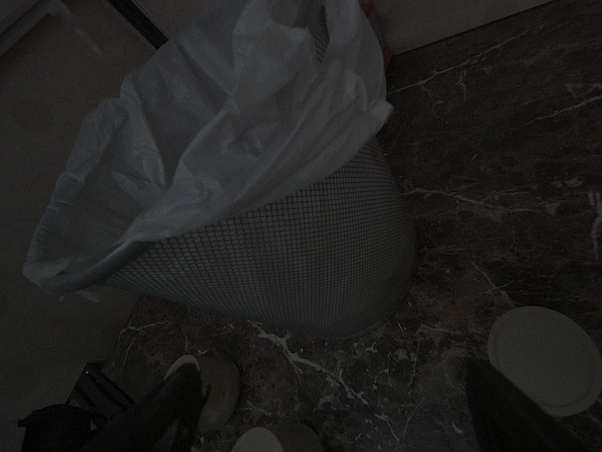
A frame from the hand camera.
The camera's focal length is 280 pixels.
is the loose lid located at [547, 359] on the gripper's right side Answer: Yes
